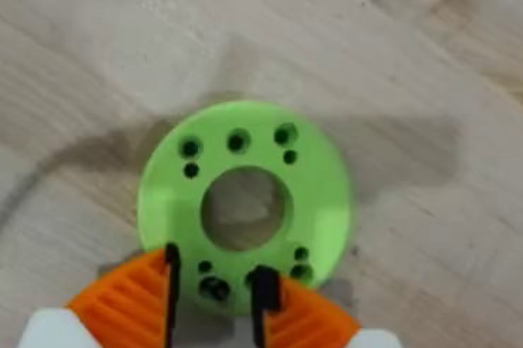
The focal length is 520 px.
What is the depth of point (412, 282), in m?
0.237
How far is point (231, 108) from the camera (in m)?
0.195
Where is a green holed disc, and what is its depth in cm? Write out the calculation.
Position in the image: (239, 135)
Edges: (141, 243), (344, 165)
Apparent size = √((344 - 141)² + (243 - 165)²) = 217 px
Real size ≈ 8.4 cm
Depth = focal length × real size / apparent size = 520 × 8.4 / 217 = 20.1 cm
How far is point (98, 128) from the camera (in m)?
0.218
